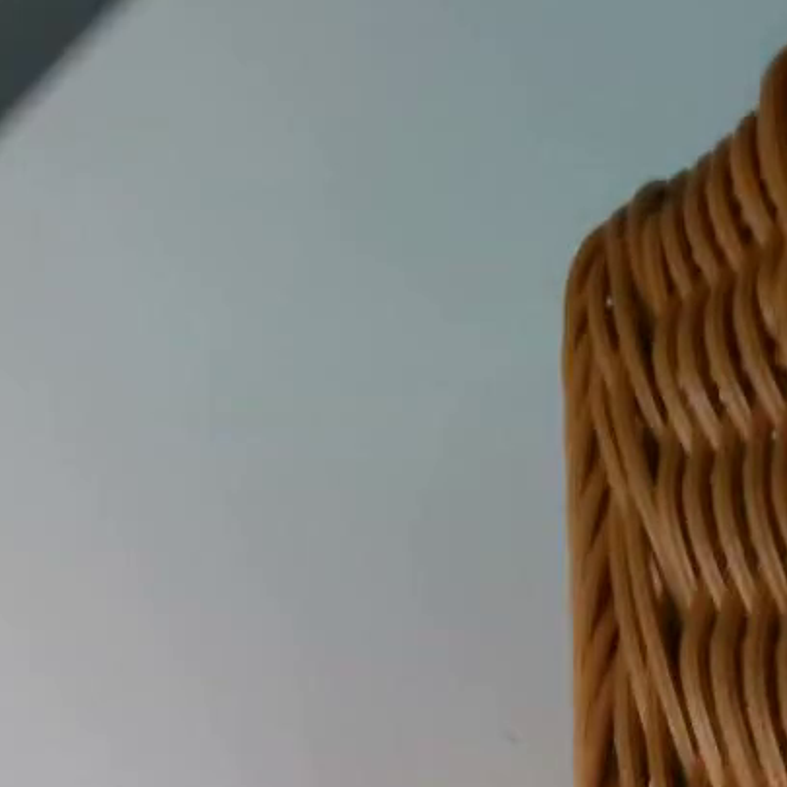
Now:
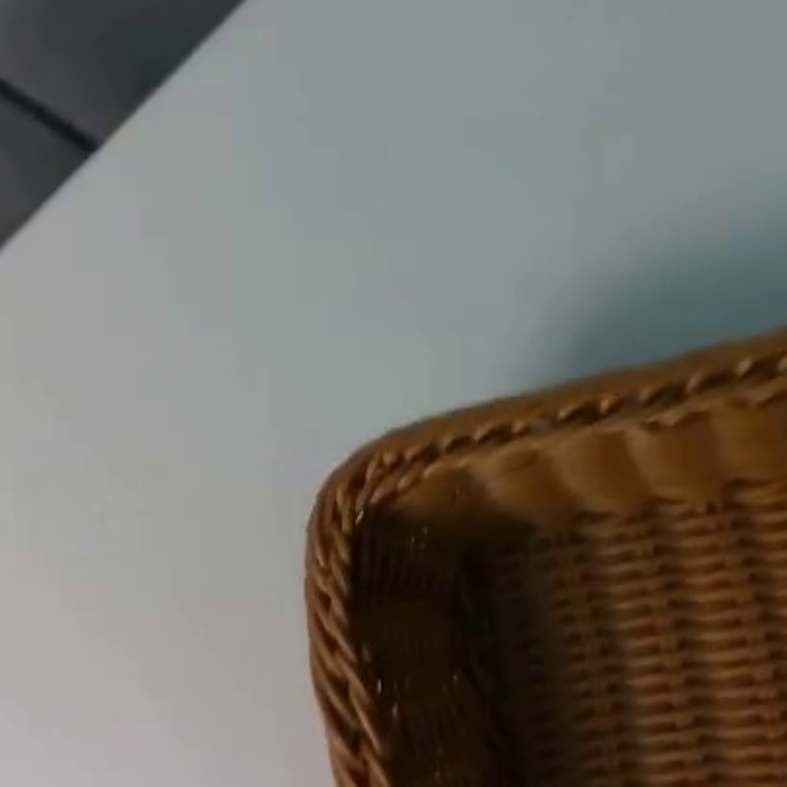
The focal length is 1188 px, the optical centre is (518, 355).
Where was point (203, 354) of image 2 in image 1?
out of view
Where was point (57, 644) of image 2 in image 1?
out of view
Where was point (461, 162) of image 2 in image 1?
[167, 330]
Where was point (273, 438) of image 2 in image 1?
out of view
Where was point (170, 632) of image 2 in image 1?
out of view
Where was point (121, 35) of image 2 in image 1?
out of view
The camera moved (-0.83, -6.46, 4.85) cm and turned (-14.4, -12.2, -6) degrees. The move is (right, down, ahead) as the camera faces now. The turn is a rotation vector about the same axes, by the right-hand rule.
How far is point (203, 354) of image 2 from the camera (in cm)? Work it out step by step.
Match in image 1: out of view, so can't triangulate
Depth by eye ≈ 39.2 cm
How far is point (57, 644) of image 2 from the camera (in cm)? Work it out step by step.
Match in image 1: out of view, so can't triangulate
Depth by eye ≈ 39.0 cm
